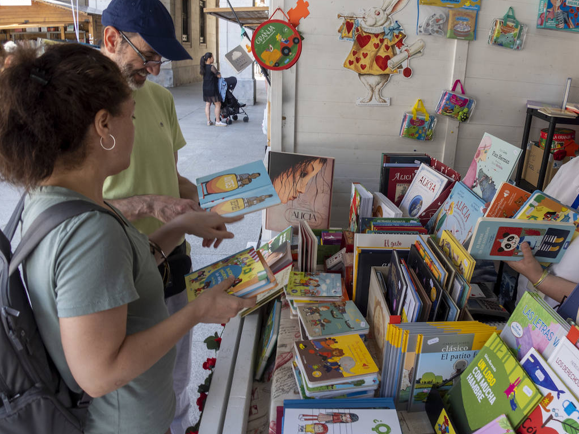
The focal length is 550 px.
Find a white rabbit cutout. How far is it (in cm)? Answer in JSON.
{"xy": [377, 45], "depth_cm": 220.0}
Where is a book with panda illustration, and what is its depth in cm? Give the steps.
Location: (519, 233)
Edge pixels: (471, 239), (571, 238)
Size in the image = sqrt((571 - 471)^2 + (239 - 238)^2) = 100 px
Real size ≈ 23.3 cm
Distance = focal length * real size / size in the image = 550 * 23.3 / 100 = 128.2 cm
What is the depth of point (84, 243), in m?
0.879
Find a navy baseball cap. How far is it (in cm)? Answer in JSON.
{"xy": [146, 22], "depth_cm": 143.1}
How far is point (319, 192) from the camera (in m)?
2.150
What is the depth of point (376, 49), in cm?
220.0
